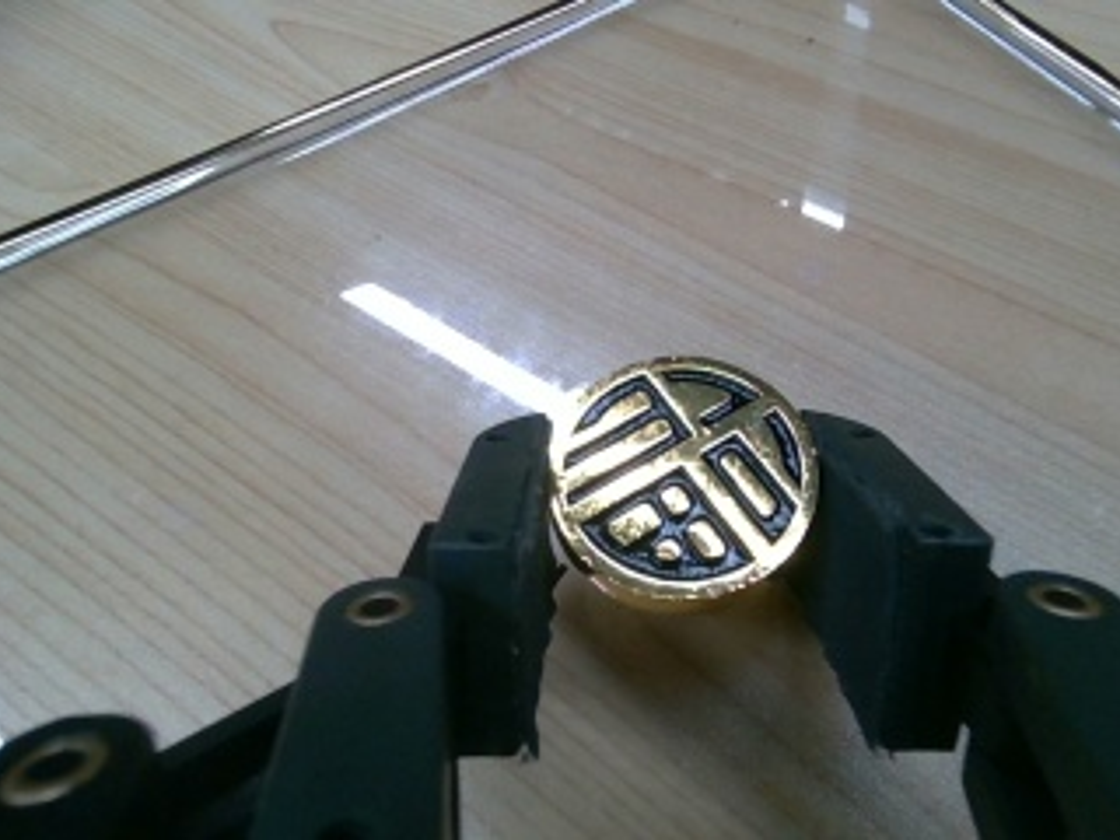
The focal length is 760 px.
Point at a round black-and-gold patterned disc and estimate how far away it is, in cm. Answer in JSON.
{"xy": [684, 449], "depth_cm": 8.8}
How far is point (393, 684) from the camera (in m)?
0.058
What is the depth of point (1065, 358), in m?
0.128
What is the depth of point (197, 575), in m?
0.121
